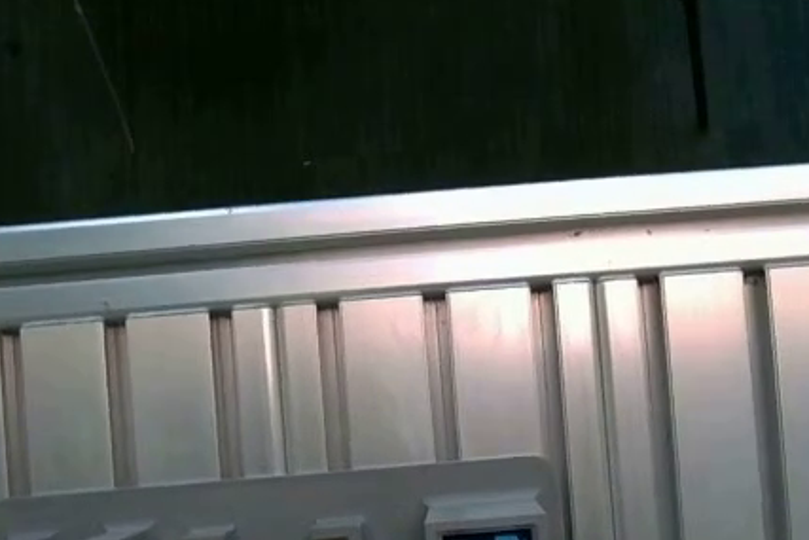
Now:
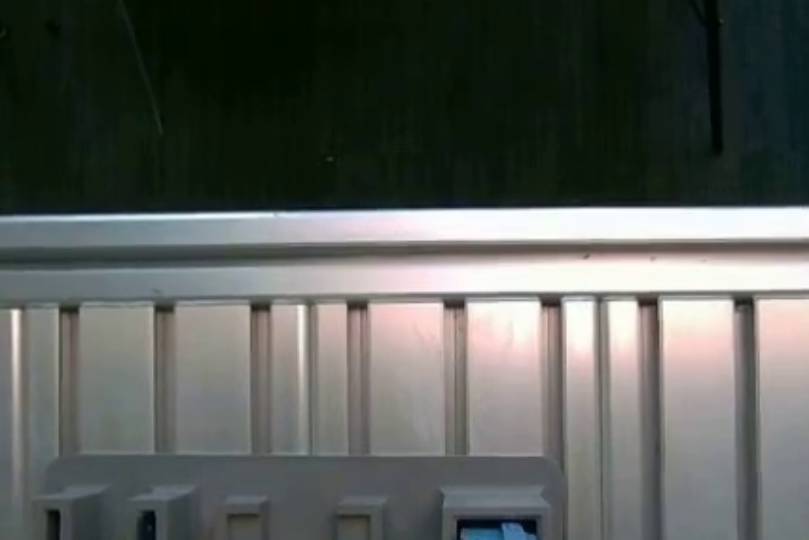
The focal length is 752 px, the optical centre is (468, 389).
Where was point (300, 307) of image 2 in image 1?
[264, 311]
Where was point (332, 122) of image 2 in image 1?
[307, 125]
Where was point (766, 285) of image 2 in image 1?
[777, 252]
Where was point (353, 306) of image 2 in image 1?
[323, 306]
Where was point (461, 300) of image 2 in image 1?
[441, 291]
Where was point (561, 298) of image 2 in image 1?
[552, 281]
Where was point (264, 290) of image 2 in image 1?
[223, 295]
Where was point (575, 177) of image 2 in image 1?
[559, 164]
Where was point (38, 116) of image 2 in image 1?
[5, 140]
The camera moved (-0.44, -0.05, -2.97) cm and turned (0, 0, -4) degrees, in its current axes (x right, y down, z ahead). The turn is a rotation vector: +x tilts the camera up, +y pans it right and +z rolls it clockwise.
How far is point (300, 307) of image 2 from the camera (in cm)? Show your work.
Same point in image 1: (264, 311)
Lens distortion: small
With the camera's turn undone = (264, 311) rotated by (0, 0, 4) degrees = (270, 297)
Disparity in x = 270 - 300 = -30 px
Pixels from centre = 270 - 468 = -198 px
Depth = (focal length * move right - pixels from centre * move ahead) / disparity = (752 * (-0.44) - (-198) * (-2.97)) / (-30) = (-330.88 - 588.06) / (-30) = -918.94 / (-30) = 30.6 cm
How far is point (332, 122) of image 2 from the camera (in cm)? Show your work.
Same point in image 1: (307, 125)
Lens distortion: small
With the camera's turn undone = (307, 125) rotated by (0, 0, 4) degrees = (326, 114)
Disparity in y = 114 - 122 = -8 px, too small to triangulate
Depth by eye: about 112.6 cm
